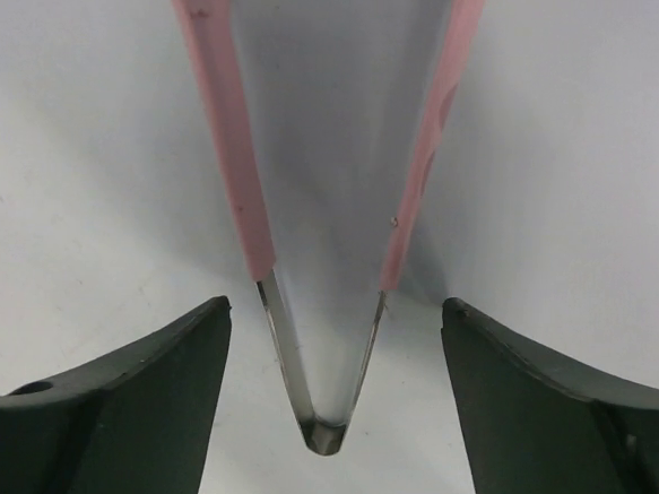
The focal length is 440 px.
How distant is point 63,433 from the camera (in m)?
0.061

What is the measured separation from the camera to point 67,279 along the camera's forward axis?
178 mm

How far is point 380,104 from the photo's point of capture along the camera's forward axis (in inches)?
5.02

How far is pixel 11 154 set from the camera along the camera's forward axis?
0.158m

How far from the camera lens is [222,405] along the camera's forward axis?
0.193 metres

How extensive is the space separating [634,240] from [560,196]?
0.089 feet

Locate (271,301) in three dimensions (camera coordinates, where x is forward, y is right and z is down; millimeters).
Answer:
(164, -21, 20)

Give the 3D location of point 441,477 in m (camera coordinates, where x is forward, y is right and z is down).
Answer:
(0.188, 0.049, 0.100)

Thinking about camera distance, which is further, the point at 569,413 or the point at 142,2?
the point at 142,2

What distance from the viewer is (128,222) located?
0.529 ft

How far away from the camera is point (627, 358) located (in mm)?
147

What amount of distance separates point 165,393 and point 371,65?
3.90 inches

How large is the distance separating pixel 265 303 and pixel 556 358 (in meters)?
0.103

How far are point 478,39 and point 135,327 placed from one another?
0.534ft

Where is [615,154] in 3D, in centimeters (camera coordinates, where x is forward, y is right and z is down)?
(12.1, 8.0, -2.6)

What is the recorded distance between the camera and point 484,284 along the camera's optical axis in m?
0.145

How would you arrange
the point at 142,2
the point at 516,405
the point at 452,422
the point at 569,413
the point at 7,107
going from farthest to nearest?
the point at 452,422, the point at 7,107, the point at 142,2, the point at 516,405, the point at 569,413

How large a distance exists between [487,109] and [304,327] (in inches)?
3.83

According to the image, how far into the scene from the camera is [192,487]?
11.2 centimetres

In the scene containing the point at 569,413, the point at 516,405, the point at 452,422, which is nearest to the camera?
the point at 569,413

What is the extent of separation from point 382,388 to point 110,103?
0.139 m

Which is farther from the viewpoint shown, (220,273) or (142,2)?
(220,273)

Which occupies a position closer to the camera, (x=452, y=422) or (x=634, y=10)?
(x=634, y=10)
